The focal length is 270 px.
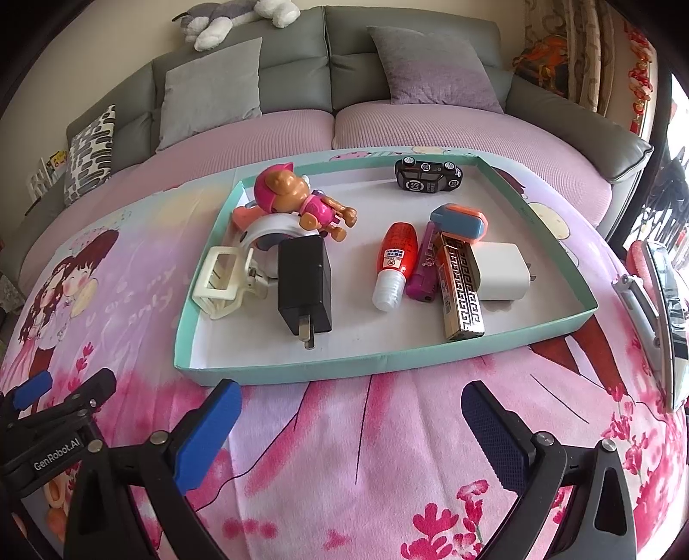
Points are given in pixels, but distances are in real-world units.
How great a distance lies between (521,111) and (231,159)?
3.336 ft

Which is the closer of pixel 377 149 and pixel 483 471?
pixel 483 471

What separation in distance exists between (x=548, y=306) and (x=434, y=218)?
0.373 feet

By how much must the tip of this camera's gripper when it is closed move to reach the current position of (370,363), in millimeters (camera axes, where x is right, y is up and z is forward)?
(10, 6, 6)

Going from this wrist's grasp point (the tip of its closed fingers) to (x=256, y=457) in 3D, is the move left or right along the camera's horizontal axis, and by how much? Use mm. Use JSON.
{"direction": "left", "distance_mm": 54}

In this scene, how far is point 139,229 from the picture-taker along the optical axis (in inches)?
11.56

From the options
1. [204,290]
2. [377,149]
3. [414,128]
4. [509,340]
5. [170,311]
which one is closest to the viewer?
[509,340]

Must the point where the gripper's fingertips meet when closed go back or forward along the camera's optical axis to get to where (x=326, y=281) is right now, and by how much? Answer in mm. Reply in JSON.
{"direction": "forward", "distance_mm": 34}

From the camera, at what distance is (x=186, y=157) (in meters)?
0.49

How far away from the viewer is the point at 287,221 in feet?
0.57

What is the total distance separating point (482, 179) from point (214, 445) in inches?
13.47

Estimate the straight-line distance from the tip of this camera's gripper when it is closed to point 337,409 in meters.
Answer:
0.03

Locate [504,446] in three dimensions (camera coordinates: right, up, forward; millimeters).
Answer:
(50, -46, 66)

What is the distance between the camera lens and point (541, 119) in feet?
1.88

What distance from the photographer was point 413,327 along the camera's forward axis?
16.7 centimetres

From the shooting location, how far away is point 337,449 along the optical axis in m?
0.13

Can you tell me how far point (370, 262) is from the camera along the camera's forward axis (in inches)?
8.00

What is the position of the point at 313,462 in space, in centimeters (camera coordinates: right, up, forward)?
(-1.9, -8.4, 12.4)

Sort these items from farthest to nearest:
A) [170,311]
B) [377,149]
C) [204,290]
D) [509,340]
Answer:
1. [377,149]
2. [170,311]
3. [204,290]
4. [509,340]

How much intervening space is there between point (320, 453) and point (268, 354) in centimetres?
7.2

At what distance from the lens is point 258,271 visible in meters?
0.19

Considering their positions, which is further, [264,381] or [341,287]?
[341,287]

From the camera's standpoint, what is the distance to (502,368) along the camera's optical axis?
0.474 feet

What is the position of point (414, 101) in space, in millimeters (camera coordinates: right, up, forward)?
(198, 613, 612)

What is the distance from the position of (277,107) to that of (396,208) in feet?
2.66

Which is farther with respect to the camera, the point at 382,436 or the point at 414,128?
the point at 414,128

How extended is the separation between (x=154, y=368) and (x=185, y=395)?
4.5 cm
